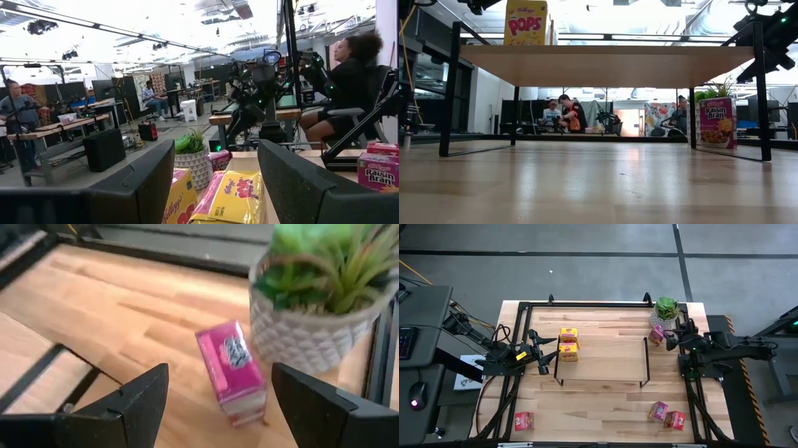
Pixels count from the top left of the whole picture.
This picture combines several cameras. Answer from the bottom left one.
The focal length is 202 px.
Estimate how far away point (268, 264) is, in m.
0.203
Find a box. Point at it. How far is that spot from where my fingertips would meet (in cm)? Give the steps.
Where the fingertips would meet: at (220, 370), depth ≈ 10.9 cm
Box: at (232, 370), depth ≈ 16.3 cm
Forward = object depth − fingertip depth = 16.3 − 10.9 = 5.4 cm
Right of the fingertips ≈ 1.5 cm
Down from the fingertips ≈ 0.9 cm
Total distance = √(forward² + right² + down²) = √(5.4² + 1.5² + 0.9²) = 5.7 cm
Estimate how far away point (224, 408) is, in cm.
16.7
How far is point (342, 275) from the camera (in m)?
0.153
